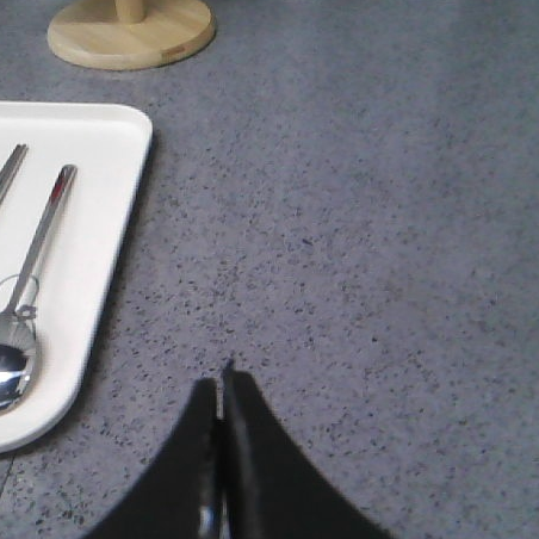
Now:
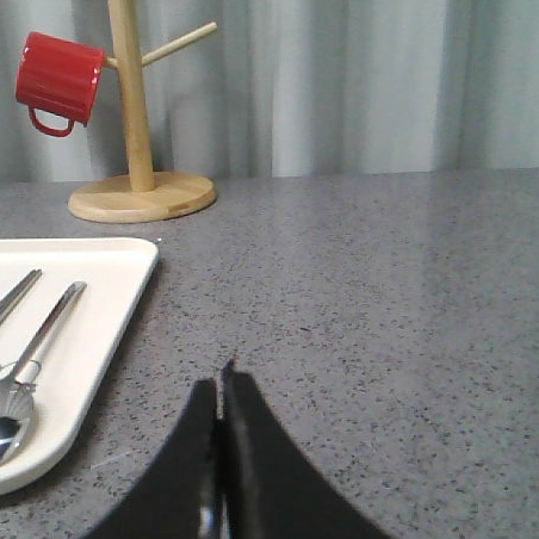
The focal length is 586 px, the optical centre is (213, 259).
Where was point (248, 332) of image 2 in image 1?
[249, 243]
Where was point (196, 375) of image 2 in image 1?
[195, 300]
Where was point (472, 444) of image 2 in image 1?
[459, 397]
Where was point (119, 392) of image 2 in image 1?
[120, 320]
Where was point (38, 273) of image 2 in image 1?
[24, 149]
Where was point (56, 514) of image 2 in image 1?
[68, 465]
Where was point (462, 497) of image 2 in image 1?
[441, 460]
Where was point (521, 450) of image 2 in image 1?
[504, 406]
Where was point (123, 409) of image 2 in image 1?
[125, 341]
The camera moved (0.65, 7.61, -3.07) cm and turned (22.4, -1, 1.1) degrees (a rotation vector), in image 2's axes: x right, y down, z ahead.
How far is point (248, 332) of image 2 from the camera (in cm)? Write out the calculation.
Match in image 1: (249, 243)
Lens distortion: small
Corrected for the turn = (249, 243) rotated by (-22.4, 1, -1.1) degrees = (264, 481)
Parallax in y = 481 − 332 = 149 px
Pixels from centre = 481 − 259 = 222 px
Depth = (focal length × move down − pixels from centre × move ahead) ÷ parallax = (586 × 7.61 − 222 × (-3.07)) ÷ 149 = (4459.46 − (-681.54)) ÷ 149 = 5141 ÷ 149 = 34.5 cm
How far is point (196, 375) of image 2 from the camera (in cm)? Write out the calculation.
Match in image 1: (195, 300)
Lens distortion: small
Corrected for the turn = (195, 300) rotated by (-22.4, 1, -1.1) degrees = (207, 550)
Parallax in y = 550 − 375 = 175 px
Pixels from centre = 550 − 259 = 291 px
Depth = (focal length × move down − pixels from centre × move ahead) ÷ parallax = (586 × 7.61 − 291 × (-3.07)) ÷ 175 = (4459.46 − (-893.37)) ÷ 175 = 5352.83 ÷ 175 = 30.6 cm
